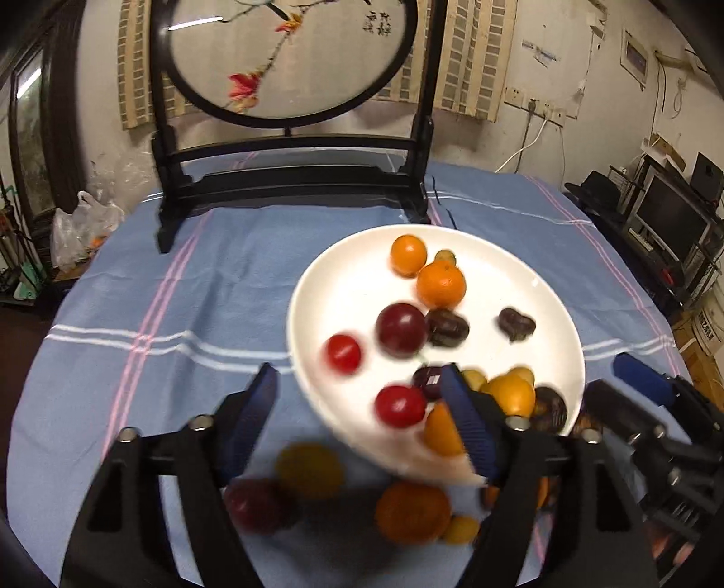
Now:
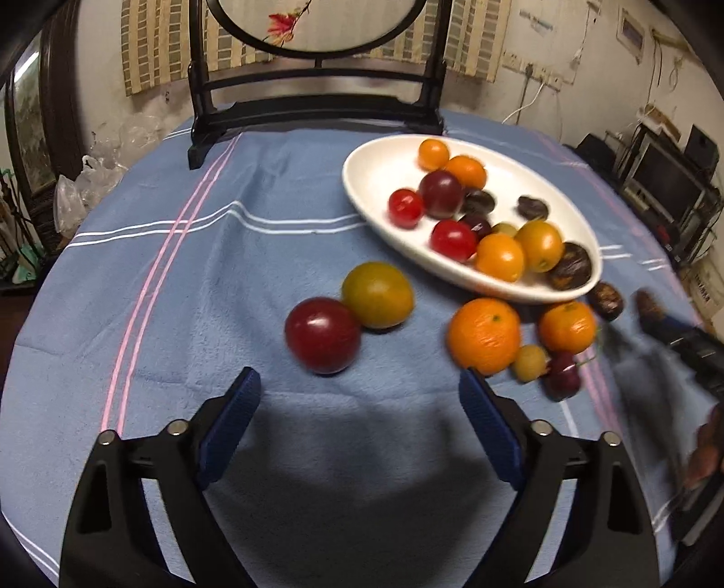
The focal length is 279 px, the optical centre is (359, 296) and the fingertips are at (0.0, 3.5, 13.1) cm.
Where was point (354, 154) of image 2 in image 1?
[312, 269]
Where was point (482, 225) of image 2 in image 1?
[439, 377]
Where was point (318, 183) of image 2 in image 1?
[277, 296]
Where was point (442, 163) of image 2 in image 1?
[416, 267]
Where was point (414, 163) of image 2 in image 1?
[387, 264]
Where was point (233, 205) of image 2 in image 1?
[183, 337]
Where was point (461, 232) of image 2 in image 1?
[408, 400]
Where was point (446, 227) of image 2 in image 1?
[392, 396]
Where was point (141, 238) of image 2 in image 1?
[108, 348]
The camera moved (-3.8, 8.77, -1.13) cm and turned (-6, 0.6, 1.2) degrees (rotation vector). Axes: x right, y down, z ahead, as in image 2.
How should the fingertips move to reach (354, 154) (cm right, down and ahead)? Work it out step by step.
In image 1: (312, 269)
Lens distortion: too large to triangulate
Depth by eye ≈ 23.4 cm
Right of the camera ≈ -0.4 cm
Down from the camera ≈ -13.1 cm
Offset = (right, down, depth) − fingertips = (-0.4, -13.1, 23.4) − (0.0, 3.5, 13.1) = (-0.4, -16.6, 10.3) cm
Between the fingers? no
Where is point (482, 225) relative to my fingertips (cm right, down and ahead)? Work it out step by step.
In image 1: (439, 377)
Lens distortion: too large to triangulate
Depth by eye ≈ 18.7 cm
Right of the camera ≈ 9.1 cm
Down from the camera ≈ -5.3 cm
Offset = (right, down, depth) − fingertips = (9.1, -5.3, 18.7) − (0.0, 3.5, 13.1) = (9.1, -8.8, 5.6) cm
Between the fingers? no
